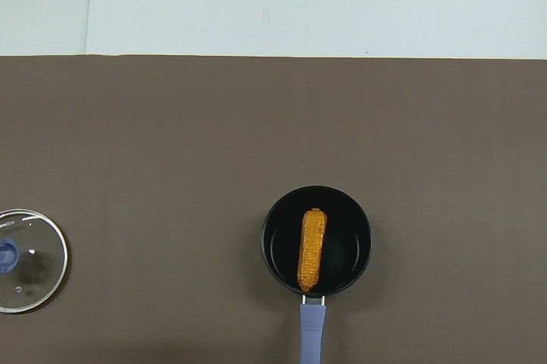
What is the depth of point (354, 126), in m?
0.916
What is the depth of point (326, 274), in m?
0.868
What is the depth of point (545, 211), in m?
0.893
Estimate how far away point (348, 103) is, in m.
0.924
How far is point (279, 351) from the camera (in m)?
0.857
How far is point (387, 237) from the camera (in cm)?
88.8
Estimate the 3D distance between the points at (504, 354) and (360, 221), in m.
0.325
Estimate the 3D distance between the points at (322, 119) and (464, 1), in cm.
35.4
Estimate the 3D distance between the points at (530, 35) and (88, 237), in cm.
86.4
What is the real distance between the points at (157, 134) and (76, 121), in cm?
14.3
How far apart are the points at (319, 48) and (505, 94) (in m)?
0.343
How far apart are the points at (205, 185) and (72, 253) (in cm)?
24.9
